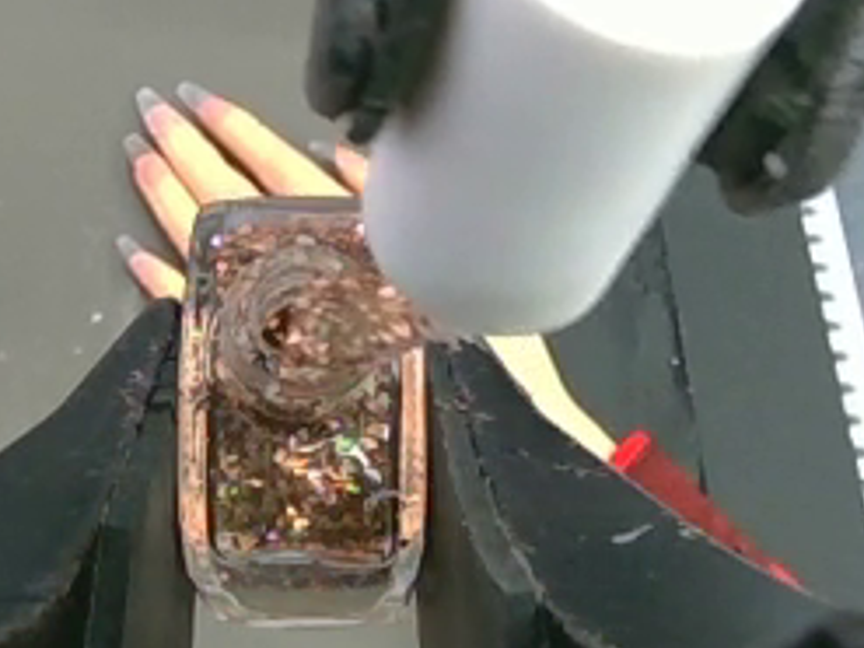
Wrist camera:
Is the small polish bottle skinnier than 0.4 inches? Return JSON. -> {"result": false}
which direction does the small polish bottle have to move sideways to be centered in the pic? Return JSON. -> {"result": "right"}
